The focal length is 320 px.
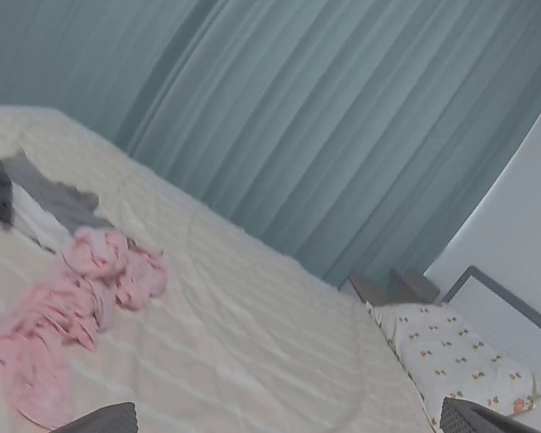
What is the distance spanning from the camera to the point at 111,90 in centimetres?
140.4

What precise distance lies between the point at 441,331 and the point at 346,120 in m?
1.033

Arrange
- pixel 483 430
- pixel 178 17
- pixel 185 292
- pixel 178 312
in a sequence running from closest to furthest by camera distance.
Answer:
1. pixel 483 430
2. pixel 178 312
3. pixel 185 292
4. pixel 178 17

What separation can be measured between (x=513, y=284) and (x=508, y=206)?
472 millimetres

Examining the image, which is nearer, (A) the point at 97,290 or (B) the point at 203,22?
(A) the point at 97,290

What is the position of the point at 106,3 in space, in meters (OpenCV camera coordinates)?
(-0.774, -1.016, 1.301)

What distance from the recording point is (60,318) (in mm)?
367

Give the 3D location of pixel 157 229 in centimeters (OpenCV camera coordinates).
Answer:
(-30.3, 3.3, 84.9)

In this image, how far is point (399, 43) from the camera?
1.407 meters

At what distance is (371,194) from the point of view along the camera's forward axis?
1582mm

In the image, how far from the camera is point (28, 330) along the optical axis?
32.8cm

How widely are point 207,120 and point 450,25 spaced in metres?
1.305

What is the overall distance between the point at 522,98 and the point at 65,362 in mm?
2176

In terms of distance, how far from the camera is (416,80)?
1.444 m

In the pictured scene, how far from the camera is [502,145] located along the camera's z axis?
5.025ft

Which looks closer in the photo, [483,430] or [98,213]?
[483,430]

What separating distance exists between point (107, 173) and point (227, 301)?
58.7 centimetres

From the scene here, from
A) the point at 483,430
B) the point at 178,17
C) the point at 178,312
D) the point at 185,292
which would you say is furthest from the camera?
the point at 178,17

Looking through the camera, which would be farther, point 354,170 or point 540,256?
point 354,170

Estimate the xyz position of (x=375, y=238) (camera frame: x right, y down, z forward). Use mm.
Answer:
(564, 114, 1682)

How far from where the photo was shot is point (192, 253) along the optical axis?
2.805ft

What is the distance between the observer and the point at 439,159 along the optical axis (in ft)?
5.139

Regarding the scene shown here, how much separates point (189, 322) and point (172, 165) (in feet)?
3.549
